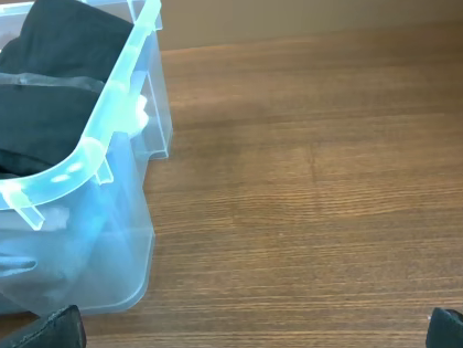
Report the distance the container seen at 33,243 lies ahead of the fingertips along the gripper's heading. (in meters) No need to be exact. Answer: The container seen at 33,243 lies ahead of the gripper tips, along the gripper axis, by 0.09 meters.
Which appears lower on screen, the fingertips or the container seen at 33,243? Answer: In the photo, the fingertips appear lower than the container seen at 33,243.
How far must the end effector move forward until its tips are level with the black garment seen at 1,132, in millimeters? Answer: The approach-axis offset between the TCP and the black garment seen at 1,132 is 134 millimeters.
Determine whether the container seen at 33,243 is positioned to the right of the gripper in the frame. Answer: No.
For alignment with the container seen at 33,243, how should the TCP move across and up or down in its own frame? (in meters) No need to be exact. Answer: In the gripper's frame, pointing the fingers straight at the container seen at 33,243 calls for a shift of 0.12 meters to the left and 0.03 meters down.
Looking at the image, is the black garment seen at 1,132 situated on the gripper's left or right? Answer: For alignment with the black garment seen at 1,132, the direction of travel is left.
